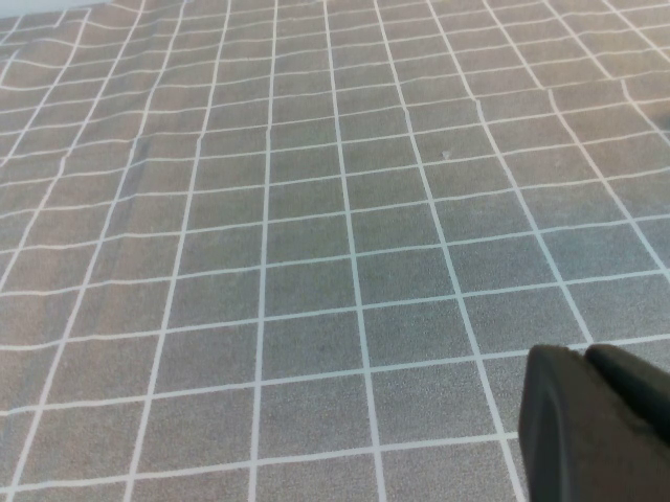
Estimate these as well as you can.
Tell which is farther away: pixel (25, 61) or pixel (172, 406).
pixel (25, 61)
Pixel (227, 30) further away than pixel (214, 305)?
Yes
Does pixel (45, 346) fall at a range of less than 700 millimetres from the camera?
Yes
Depth to pixel (659, 59), please. (in mm) Leave out the unit.
467
Estimate depth: pixel (439, 441). (in mm) Leave out the unit.
261
